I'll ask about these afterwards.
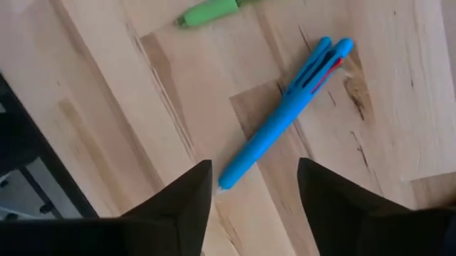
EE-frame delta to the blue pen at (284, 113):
Right: 0.9 inches, up: 0.4 inches, forward: 2.0 inches.
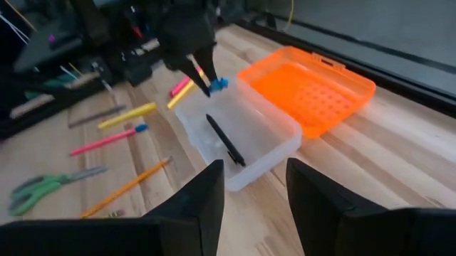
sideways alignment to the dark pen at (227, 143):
Left: 0.8 inches.
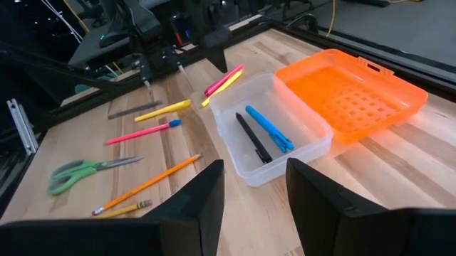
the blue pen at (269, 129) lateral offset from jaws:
Right: 1.8 inches.
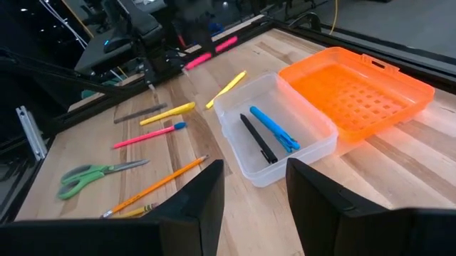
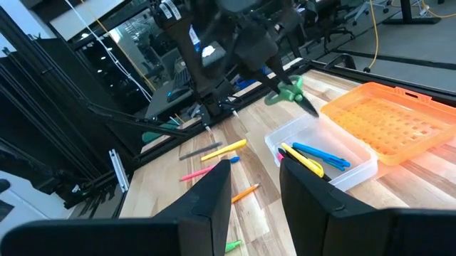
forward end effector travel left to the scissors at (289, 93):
11.2 inches.
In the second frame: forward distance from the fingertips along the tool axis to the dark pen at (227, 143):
9.2 inches.
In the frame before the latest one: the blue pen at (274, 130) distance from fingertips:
9.8 inches.
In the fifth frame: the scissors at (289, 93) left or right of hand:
Right.
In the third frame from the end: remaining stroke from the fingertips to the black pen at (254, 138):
9.3 inches.
